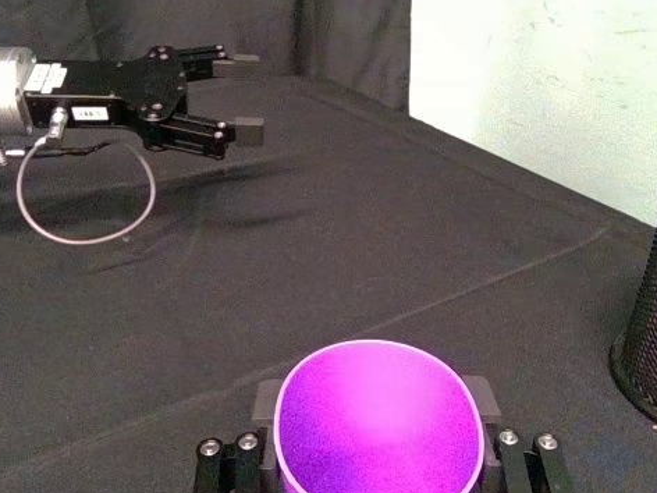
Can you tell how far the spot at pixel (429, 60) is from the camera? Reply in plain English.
In this image, the depth of the spot at pixel (429, 60) is roughly 107.3 centimetres.

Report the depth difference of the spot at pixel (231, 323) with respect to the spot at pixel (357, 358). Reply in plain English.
The range offset of the spot at pixel (231, 323) beyond the spot at pixel (357, 358) is 16.4 centimetres.

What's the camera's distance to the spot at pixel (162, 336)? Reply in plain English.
The spot at pixel (162, 336) is at a depth of 32.0 centimetres.

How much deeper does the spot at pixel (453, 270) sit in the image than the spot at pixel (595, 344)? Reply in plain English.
The depth offset of the spot at pixel (453, 270) relative to the spot at pixel (595, 344) is 6.7 centimetres.

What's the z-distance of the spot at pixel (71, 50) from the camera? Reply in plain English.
The distance between the lens and the spot at pixel (71, 50) is 71.2 centimetres.

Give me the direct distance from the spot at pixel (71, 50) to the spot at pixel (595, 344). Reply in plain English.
Measured point to point, the spot at pixel (71, 50) and the spot at pixel (595, 344) are 70.9 centimetres apart.

